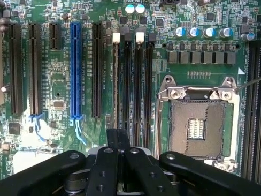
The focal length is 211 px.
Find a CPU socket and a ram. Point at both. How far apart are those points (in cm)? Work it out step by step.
CPU socket: pixel (196, 127), depth ≈ 20.0 cm
Ram: pixel (115, 85), depth ≈ 20.2 cm
Offset in the image plane ≈ 8.8 cm
Depth offset = 20.2 - 20.0 = 0.2 cm
Straight-line distance = sqrt(offset in the image plane^2 + depth offset^2) = sqrt(8.8^2 + 0.2^2) = 8.8 cm
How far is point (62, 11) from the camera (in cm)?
20.4
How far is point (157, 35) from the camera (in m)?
0.20
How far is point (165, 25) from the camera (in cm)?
19.7
